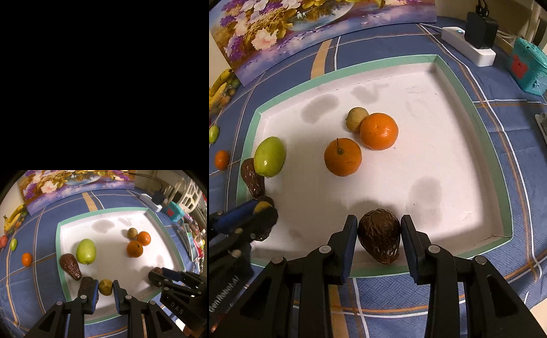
[request] How far back from the lens is the spot at (73, 235) in cm?
[reply] Somewhere near 17.7 centimetres.
[request] Which lies at a shorter distance from the camera: the spot at (95, 292) or the glossy green mango at (86, 251)?
[reply] The spot at (95, 292) is closest.
[request] Range to the spot at (156, 261) in cm?
[reply] Looks like 16.6 centimetres.
